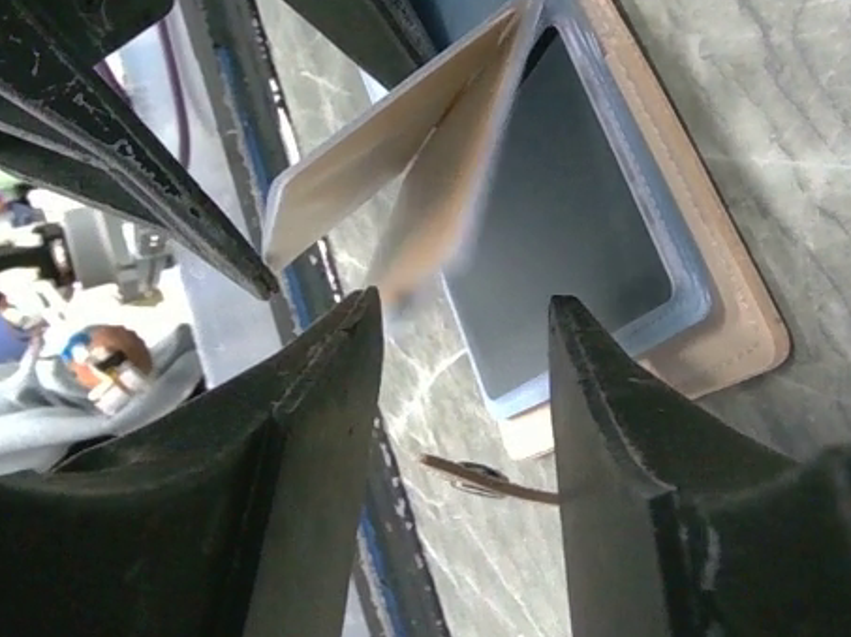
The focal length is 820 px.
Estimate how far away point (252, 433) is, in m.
0.08
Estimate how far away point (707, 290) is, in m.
0.13
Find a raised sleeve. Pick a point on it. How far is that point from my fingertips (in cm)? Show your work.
Where the fingertips would meet: pixel (460, 311), depth ≈ 14.9 cm
Raised sleeve: pixel (402, 147), depth ≈ 17.4 cm
Forward = object depth - fingertip depth = 17.4 - 14.9 = 2.5 cm
Right of the fingertips ≈ -1.3 cm
Down from the fingertips ≈ -3.2 cm
Total distance = √(forward² + right² + down²) = √(2.5² + (-1.3)² + (-3.2)²) = 4.3 cm
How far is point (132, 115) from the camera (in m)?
0.15
